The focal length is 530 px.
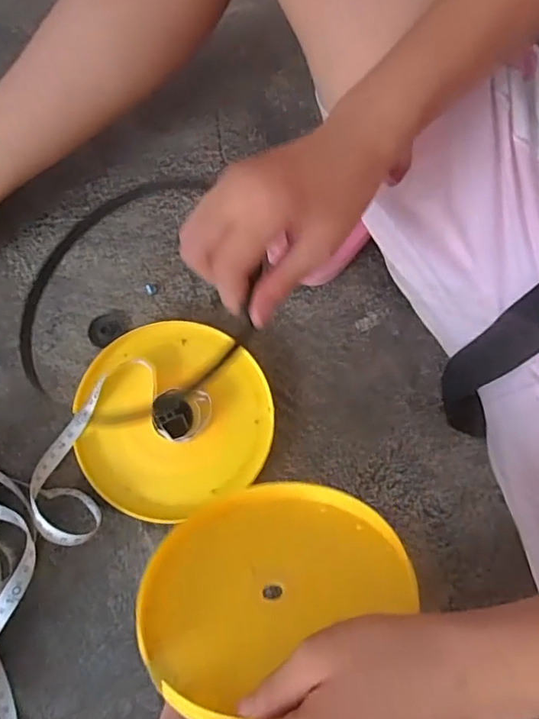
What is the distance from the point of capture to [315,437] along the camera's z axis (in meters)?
0.411

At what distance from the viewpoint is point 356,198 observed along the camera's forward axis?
25.4 cm

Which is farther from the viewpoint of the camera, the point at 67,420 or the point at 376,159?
the point at 67,420

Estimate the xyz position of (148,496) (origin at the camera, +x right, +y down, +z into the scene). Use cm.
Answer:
(-9.0, 10.1, 38.1)

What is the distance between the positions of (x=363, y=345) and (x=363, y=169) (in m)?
0.201

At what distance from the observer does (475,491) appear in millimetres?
409

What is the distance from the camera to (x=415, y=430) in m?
0.418

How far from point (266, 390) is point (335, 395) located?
0.054 meters

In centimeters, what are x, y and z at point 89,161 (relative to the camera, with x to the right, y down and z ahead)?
(-16.1, -17.4, 46.0)

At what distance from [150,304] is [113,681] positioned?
27.9 cm

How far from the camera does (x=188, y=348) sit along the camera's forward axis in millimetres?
408

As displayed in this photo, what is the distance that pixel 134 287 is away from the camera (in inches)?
17.28

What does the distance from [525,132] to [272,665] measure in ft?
1.037

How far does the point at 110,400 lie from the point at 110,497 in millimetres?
72

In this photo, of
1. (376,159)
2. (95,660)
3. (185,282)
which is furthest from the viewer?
(185,282)

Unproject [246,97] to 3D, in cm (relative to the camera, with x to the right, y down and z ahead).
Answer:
(-2.4, -24.1, 49.4)

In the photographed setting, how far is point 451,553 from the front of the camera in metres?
0.397

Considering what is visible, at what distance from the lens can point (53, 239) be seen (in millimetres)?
448

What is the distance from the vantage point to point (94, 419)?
0.392 m

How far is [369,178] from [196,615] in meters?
0.241

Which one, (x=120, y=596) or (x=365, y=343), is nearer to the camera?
(x=120, y=596)

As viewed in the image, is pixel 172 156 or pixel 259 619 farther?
pixel 172 156

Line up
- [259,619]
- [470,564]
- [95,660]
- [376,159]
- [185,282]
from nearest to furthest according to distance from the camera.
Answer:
[376,159] → [259,619] → [95,660] → [470,564] → [185,282]
